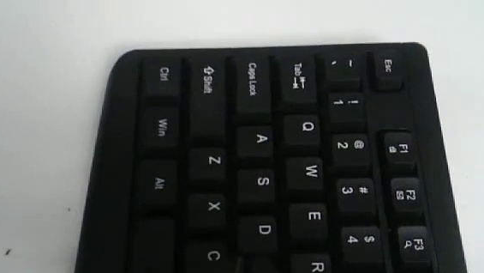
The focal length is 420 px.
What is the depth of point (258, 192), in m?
0.16
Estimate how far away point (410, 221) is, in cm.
16.1
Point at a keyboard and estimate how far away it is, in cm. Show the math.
Pixel: (299, 156)
Opposite edges: (84, 214), (458, 228)
Span in the image = √((458 − 84)² + (228 − 214)²) = 374 px
True span ≈ 14.5 cm
Depth = focal length × true span / span in the image = 420 × 14.5 / 374 = 16.3 cm
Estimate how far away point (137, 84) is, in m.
0.18
